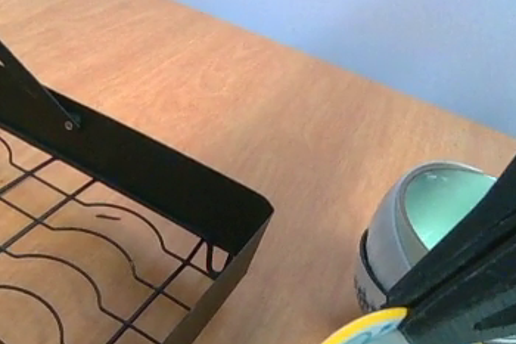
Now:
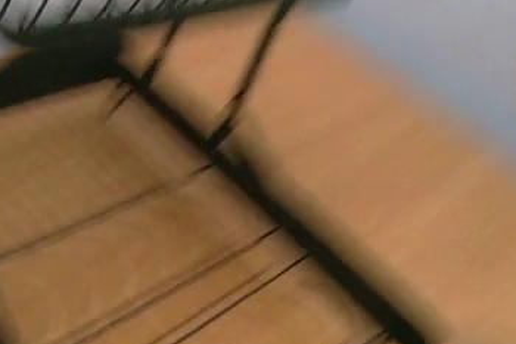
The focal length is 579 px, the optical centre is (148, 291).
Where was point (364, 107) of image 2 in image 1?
[136, 39]
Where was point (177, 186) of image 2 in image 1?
out of view
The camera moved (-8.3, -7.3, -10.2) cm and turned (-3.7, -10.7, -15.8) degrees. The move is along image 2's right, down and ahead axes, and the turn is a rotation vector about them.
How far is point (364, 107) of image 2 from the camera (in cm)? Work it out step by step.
Match in image 1: (136, 39)
Lens distortion: small
With the camera's turn undone = (136, 39) rotated by (3.7, 10.7, 15.8) degrees = (324, 8)
Shift in y = 8 - 107 = -99 px
Pixels from centre = 8 - 291 = -283 px
Depth = (focal length × move down - pixels from centre × move ahead) / shift = (579 × (-7.3) - (-283) × (-10.2)) / (-99) = (-4226.7 - 2886.6) / (-99) = -7113.3 / (-99) = 71.9 cm
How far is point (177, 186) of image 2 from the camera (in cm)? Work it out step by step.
Match in image 1: out of view, so can't triangulate
Depth by eye ≈ 53.3 cm
